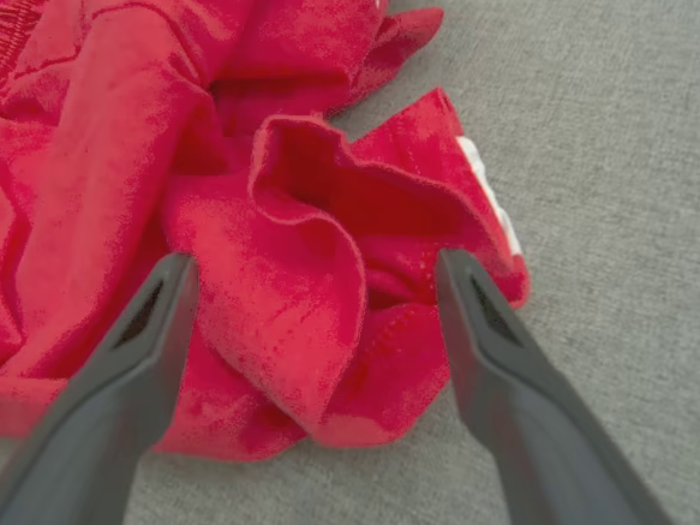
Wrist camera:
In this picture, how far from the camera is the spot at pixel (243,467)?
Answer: ~14.0 cm.
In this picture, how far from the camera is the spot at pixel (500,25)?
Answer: ~21.2 cm.
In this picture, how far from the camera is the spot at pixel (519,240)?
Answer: ~15.7 cm.
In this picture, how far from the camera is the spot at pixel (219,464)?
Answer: ~14.1 cm.
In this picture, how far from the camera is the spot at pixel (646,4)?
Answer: ~20.7 cm.
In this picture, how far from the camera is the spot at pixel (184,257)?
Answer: ~10.0 cm.
